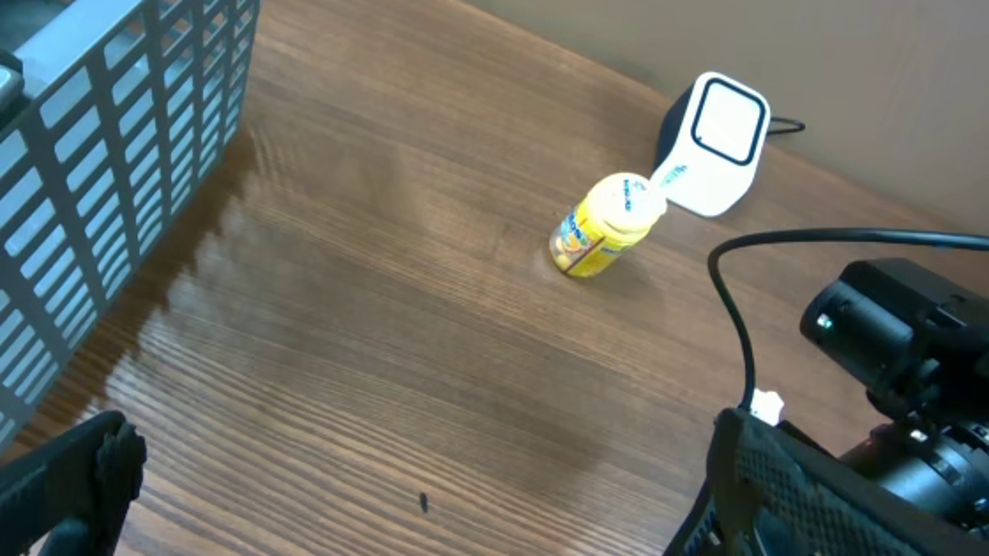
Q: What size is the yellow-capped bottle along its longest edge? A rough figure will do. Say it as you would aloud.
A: Eleven centimetres
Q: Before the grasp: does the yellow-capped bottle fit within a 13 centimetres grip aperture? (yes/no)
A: Yes
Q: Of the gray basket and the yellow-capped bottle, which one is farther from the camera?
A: The yellow-capped bottle
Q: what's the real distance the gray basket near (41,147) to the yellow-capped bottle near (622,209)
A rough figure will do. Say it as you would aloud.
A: Thirty-eight centimetres
